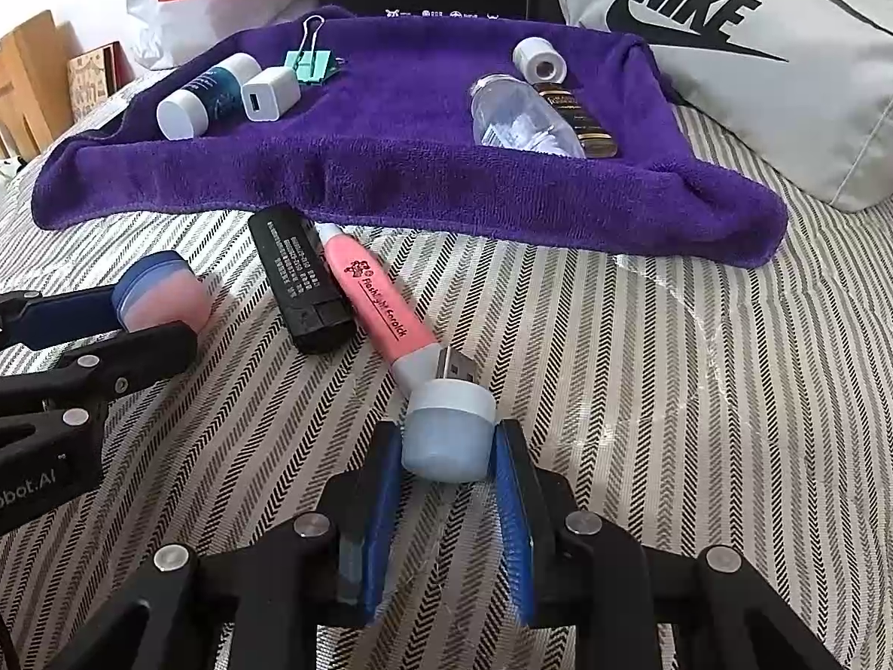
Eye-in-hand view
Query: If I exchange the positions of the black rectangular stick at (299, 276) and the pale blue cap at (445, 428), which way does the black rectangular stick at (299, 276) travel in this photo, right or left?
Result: Right.
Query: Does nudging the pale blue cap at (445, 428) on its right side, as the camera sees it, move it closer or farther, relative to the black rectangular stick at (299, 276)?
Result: Closer.
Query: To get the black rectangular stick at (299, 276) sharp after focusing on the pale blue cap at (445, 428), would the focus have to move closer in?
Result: No.
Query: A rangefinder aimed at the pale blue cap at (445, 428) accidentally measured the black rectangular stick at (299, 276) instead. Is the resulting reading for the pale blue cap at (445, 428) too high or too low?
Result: Too high.
